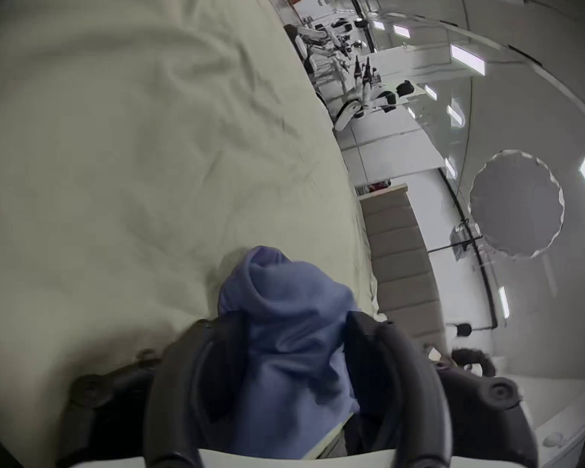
Q1. The spot at (444, 125) is less than 400 centimetres from camera, true?
A1. No

Q2. How much larger is the depth of the spot at (446, 156) than that of the spot at (375, 271) (centimetres)? Leave out the unit.
A2. 633.0

Q3. How do the spot at (412, 275) and the spot at (384, 97) compare, which is closer to the camera?
A3. spot at (412, 275)

Q4. Of the spot at (293, 63) and the spot at (377, 277), which has the smaller depth?
A4. spot at (293, 63)

Q5. How distant is the spot at (375, 271) from the spot at (293, 63) (centimetres)? Leave out the unit.
A5. 107.9

